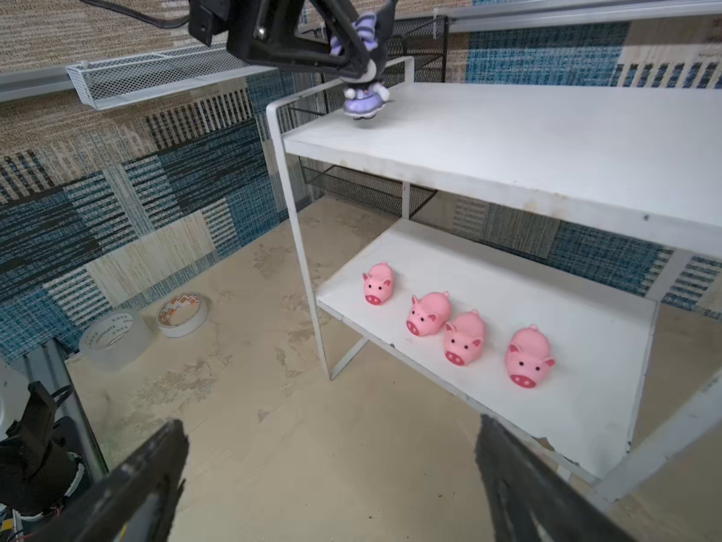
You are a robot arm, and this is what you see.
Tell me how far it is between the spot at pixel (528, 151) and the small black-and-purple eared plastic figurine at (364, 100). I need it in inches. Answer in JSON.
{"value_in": 4.5}

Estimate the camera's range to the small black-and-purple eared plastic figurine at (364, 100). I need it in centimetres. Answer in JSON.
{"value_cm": 22.3}

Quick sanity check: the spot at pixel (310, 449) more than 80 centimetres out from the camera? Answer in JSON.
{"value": false}

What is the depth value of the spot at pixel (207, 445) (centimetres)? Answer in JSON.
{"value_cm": 39.6}

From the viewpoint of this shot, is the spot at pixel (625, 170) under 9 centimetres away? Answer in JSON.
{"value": false}

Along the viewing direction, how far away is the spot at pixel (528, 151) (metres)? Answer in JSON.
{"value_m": 0.183}

